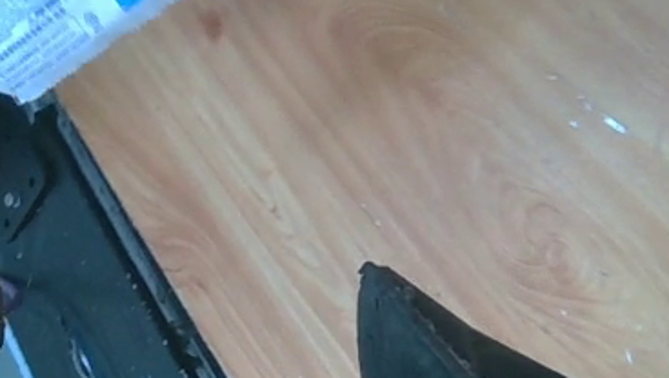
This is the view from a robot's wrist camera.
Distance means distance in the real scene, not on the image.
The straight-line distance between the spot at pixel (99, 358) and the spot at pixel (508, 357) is 38.9 cm.
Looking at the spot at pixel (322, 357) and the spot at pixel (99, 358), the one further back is the spot at pixel (99, 358).
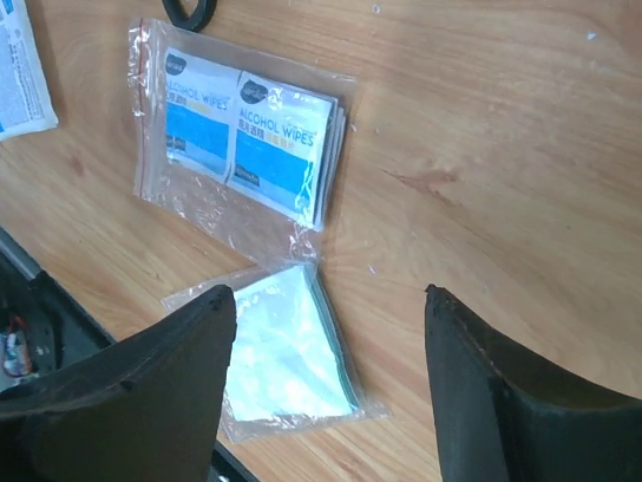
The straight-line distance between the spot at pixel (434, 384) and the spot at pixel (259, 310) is 12.7 cm.
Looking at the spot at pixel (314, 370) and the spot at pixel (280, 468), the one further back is the spot at pixel (280, 468).
